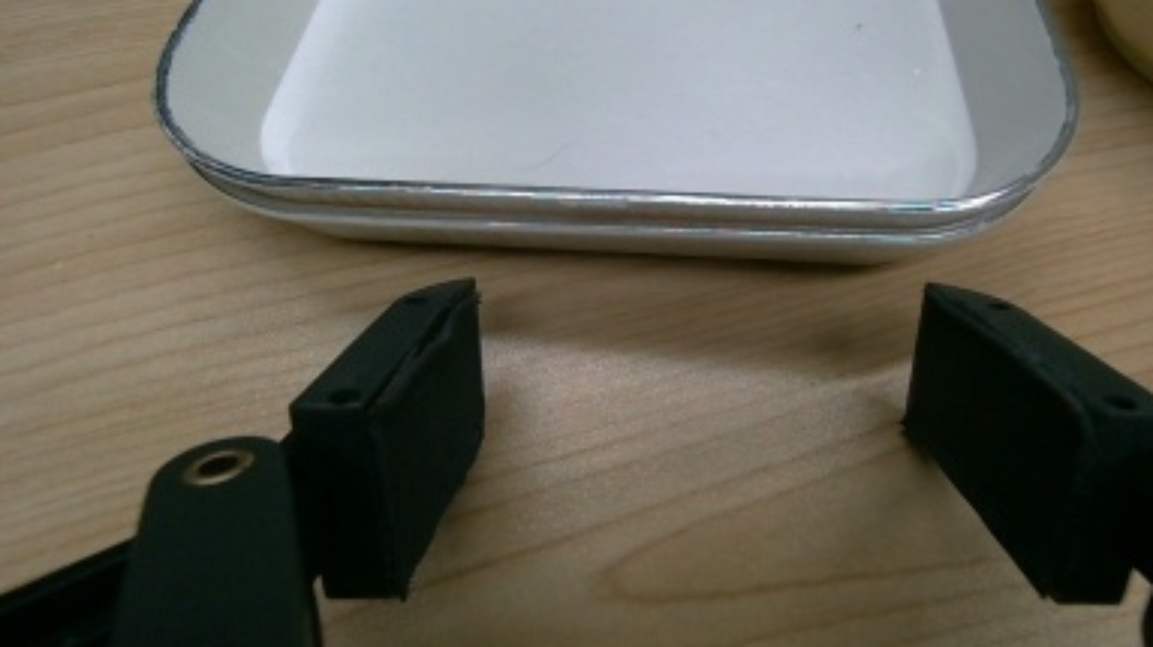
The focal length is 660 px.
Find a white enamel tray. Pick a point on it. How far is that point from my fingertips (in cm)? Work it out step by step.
Where the fingertips would meet: pixel (691, 329), depth ≈ 11.4 cm
White enamel tray: pixel (769, 91), depth ≈ 13.2 cm
Ahead = object depth − fingertip depth = 13.2 − 11.4 = 1.8 cm
Right of the fingertips ≈ 1.7 cm
Down from the fingertips ≈ -4.7 cm
Total distance = √(ahead² + right² + down²) = √(1.8² + 1.7² + (-4.7)²) = 5.3 cm
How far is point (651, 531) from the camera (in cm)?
9.7
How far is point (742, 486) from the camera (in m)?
0.100
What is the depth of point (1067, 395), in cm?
6.3
